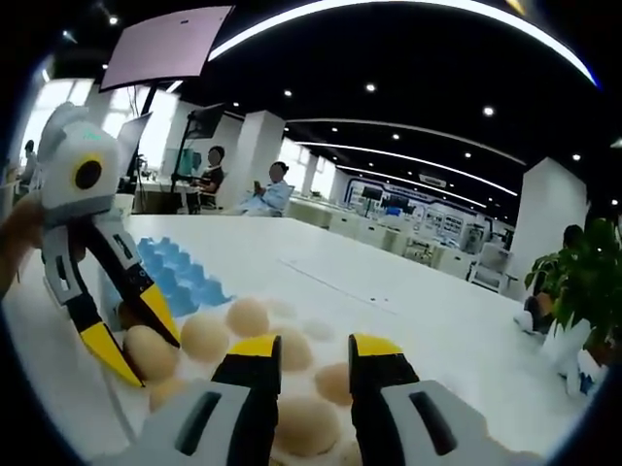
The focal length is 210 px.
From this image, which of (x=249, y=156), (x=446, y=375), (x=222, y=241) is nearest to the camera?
(x=446, y=375)

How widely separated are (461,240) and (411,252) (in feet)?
8.313

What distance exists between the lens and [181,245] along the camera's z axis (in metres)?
0.391

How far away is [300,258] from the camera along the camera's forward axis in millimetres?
531

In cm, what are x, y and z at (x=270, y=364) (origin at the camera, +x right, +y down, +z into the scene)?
(-1.8, 5.2, 7.2)

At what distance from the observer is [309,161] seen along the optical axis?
19.482 ft

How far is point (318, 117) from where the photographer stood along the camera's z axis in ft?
13.173

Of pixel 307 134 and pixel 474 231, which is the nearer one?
pixel 474 231

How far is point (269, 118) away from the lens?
3.843 metres

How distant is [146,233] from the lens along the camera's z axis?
38.0cm

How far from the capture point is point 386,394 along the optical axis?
0.054m

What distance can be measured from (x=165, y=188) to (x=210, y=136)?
0.723 m

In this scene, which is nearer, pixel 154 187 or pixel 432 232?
pixel 154 187

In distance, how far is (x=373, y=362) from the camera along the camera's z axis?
0.256ft

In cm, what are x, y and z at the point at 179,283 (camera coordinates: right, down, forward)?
(-15.4, 5.1, 19.3)

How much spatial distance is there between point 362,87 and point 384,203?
3.477 m

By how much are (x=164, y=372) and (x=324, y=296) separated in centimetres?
29.4
